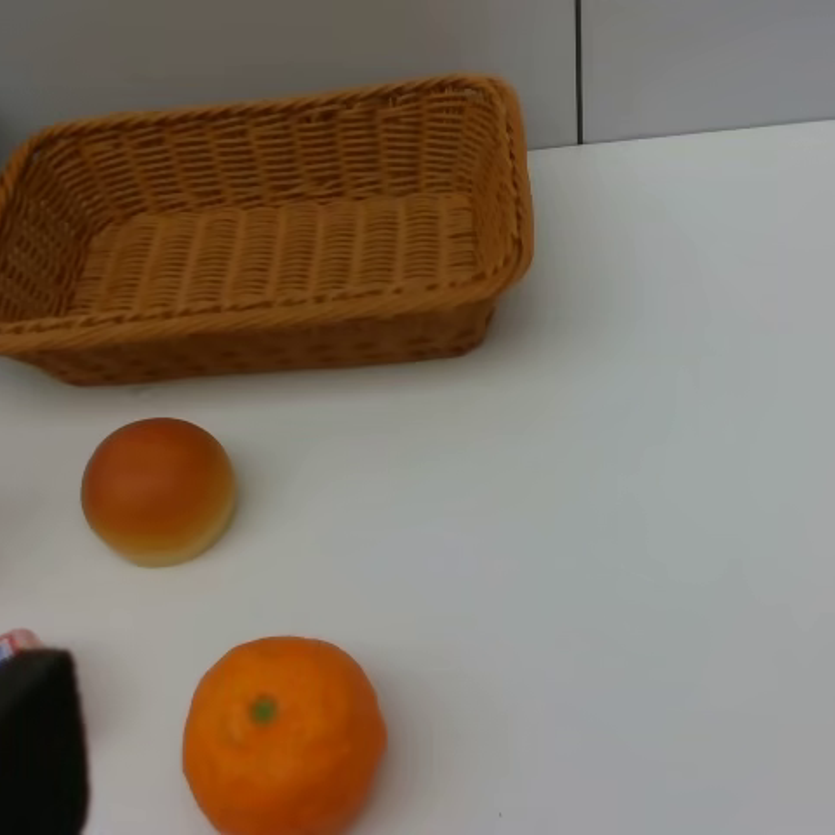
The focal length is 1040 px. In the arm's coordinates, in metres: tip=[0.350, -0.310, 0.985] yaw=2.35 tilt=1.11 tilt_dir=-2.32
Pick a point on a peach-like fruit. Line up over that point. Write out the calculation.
Peach-like fruit: at (159, 489)
Where the gripper would land: below the image
Offset right in the image ≈ -0.145 m
Offset up in the image ≈ 0.219 m
Image right, in the arm's axes = (cos(yaw), sin(yaw)) = (cos(2.35), sin(2.35)) = (-0.703, 0.711)
Image up, in the arm's axes = (-sin(yaw), cos(yaw)) = (-0.711, -0.703)
Move = offset right × image right + offset up × image up = -0.145 × (-0.703, 0.711) + 0.219 × (-0.711, -0.703) = (-0.054, -0.257) m
Goal = tip + move = (0.350, -0.310) + (-0.054, -0.257) = (0.296, -0.567) m
Distance to move = √((-0.054)² + (-0.257)²) = 0.263 m
Already lined up (within 0.02 m)? 0.263 ≥ 0.02, so no
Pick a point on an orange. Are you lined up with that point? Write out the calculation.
Orange: at (282, 734)
Where the gripper would land: below the image
Offset right in the image ≈ -0.078 m
Offset up in the image ≈ 0.099 m
Image right, in the arm's axes = (cos(yaw), sin(yaw)) = (cos(2.35), sin(2.35)) = (-0.703, 0.711)
Image up, in the arm's axes = (-sin(yaw), cos(yaw)) = (-0.711, -0.703)
Move = offset right × image right + offset up × image up = -0.078 × (-0.703, 0.711) + 0.099 × (-0.711, -0.703) = (-0.016, -0.125) m
Goal = tip + move = (0.350, -0.310) + (-0.016, -0.125) = (0.334, -0.435) m
Distance to move = √((-0.016)² + (-0.125)²) = 0.126 m
Lined up (within 0.02 m)? 0.126 ≥ 0.02, so no
